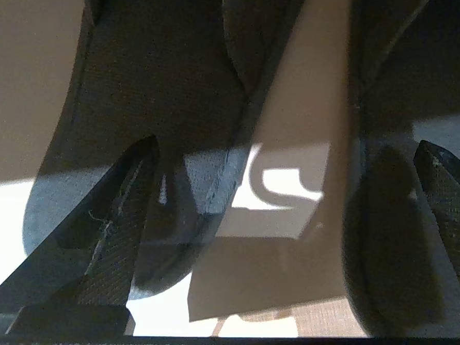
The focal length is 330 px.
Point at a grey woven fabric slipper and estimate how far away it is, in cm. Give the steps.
Location: (183, 42)
Edge pixels: (71, 81), (249, 145)
Span in the image = sqrt((249 - 71)^2 + (145 - 81)^2) = 189 px
Actual span: about 8.6 cm
Distance = focal length * actual span / span in the image = 330 * 8.6 / 189 = 15.0 cm
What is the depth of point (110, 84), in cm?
14.7
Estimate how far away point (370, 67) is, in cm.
14.7
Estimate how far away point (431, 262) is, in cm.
14.3
